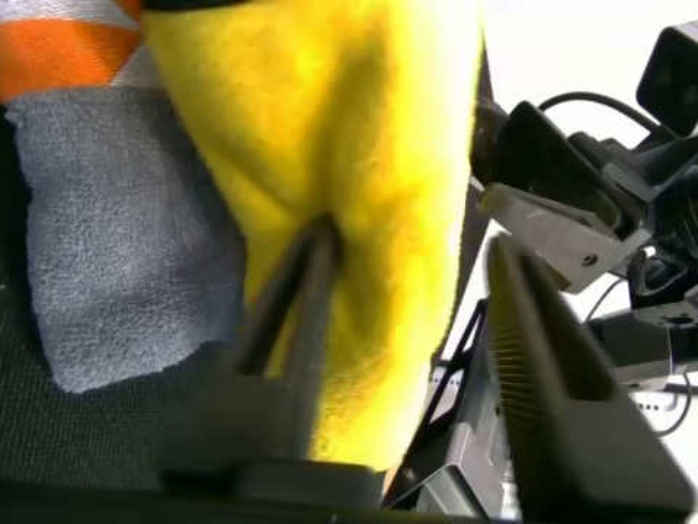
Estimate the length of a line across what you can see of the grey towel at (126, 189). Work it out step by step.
Physical size ≈ 8.9 cm
Edges: (113, 89), (151, 372)
Apparent size = √((151 − 113)² + (372 − 89)²) = 286 px
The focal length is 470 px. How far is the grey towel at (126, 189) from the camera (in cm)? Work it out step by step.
Distance from the camera = focal length × physical size / apparent size = 470 × 8.9 / 286 = 14.6 cm
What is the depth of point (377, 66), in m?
0.11
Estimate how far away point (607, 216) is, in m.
0.22
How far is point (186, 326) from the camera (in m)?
0.16
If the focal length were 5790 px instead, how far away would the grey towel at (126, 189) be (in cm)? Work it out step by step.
Distance from the camera = focal length × physical size / apparent size = 5790 × 8.9 / 286 = 180.2 cm
